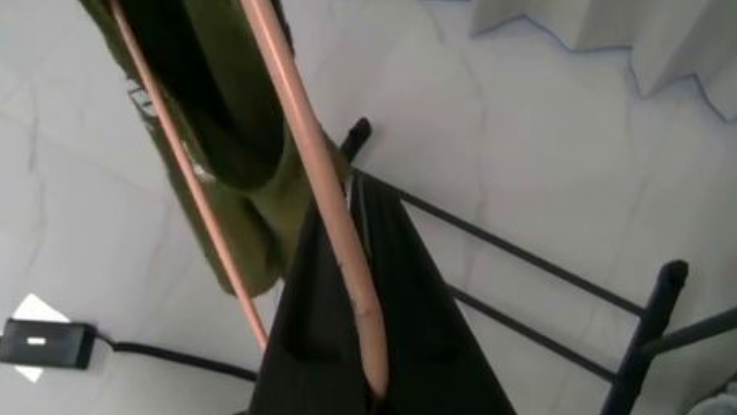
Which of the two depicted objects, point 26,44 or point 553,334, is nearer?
point 553,334

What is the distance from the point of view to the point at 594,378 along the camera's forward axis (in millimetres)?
1022

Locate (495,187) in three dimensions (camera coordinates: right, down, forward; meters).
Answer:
(0.272, -0.042, 1.191)

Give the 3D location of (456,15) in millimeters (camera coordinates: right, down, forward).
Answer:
(220, -493, 1387)

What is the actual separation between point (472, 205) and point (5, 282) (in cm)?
110.7

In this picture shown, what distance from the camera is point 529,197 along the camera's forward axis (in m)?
1.175

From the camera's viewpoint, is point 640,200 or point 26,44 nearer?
point 640,200

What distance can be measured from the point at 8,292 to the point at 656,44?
1554mm

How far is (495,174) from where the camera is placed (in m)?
1.204

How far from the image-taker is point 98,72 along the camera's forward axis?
1.404 metres

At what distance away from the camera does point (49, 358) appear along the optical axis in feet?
3.448

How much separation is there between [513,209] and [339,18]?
27.00 inches

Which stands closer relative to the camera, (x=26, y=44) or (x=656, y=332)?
(x=656, y=332)

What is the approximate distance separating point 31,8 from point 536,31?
147.6 cm

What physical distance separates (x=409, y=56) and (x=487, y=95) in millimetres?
221

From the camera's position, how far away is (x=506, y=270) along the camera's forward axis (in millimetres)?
1114

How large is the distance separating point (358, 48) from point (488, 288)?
69.4 cm

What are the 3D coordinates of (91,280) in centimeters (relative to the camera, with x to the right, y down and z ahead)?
(-64.5, 17.1, 115.4)

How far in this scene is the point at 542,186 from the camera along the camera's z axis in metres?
1.184

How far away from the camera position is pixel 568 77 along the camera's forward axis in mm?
1289

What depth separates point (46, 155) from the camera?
1.300 m
